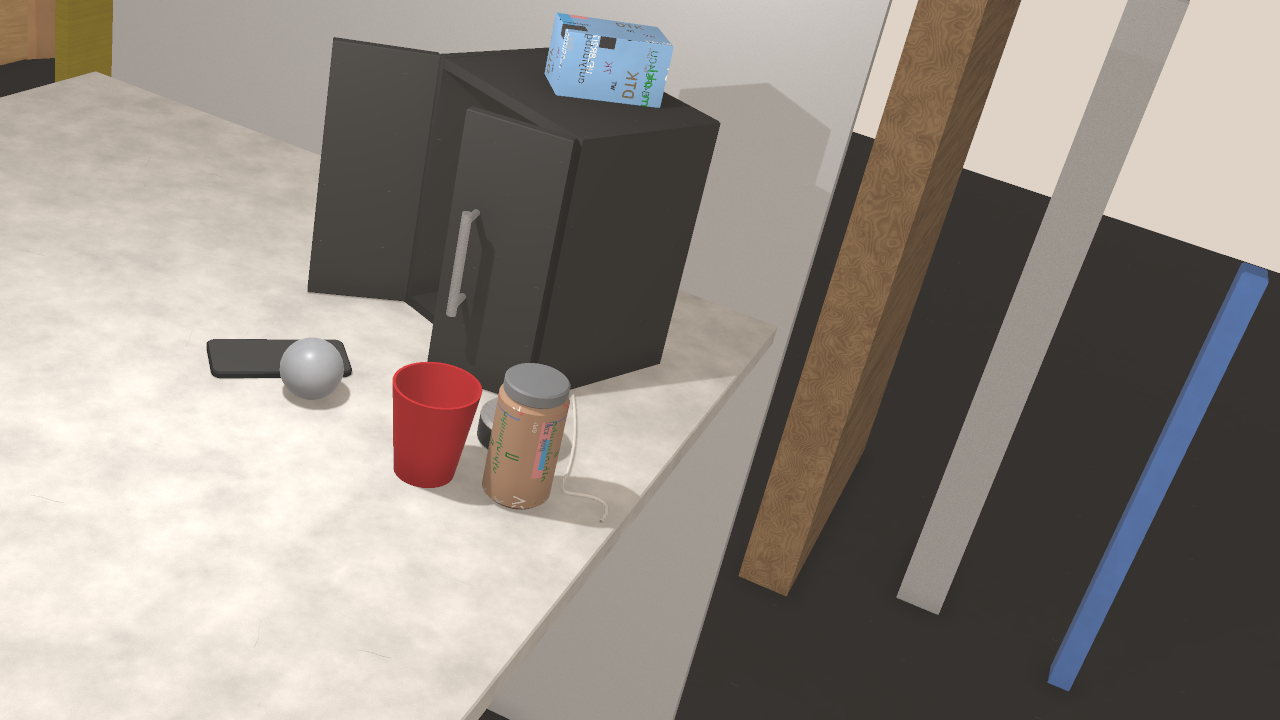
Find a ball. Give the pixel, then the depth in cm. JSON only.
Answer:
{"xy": [311, 368], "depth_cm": 140.5}

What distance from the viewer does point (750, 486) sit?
10.582 feet

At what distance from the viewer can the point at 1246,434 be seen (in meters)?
4.056

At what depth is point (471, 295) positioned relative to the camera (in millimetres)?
1486

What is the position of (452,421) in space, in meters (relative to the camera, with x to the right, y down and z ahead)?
(-0.182, 0.060, 1.306)

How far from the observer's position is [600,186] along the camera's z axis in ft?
4.724

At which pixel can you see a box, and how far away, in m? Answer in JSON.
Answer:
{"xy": [608, 60], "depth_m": 1.484}

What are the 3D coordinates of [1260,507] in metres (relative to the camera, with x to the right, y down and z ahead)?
(1.699, 0.404, 3.675)

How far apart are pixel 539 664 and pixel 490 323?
39.39 inches

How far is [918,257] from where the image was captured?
112.52 inches

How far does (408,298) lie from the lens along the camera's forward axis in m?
1.672

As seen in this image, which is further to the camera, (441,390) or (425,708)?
(441,390)

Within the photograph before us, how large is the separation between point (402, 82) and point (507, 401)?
450 mm

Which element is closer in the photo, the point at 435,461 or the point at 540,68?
the point at 435,461

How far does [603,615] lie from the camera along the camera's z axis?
2224 mm

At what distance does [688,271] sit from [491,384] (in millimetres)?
484

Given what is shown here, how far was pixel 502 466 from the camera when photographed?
4.352 ft

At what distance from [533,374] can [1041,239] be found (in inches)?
59.43

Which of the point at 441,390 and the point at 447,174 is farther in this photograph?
the point at 447,174
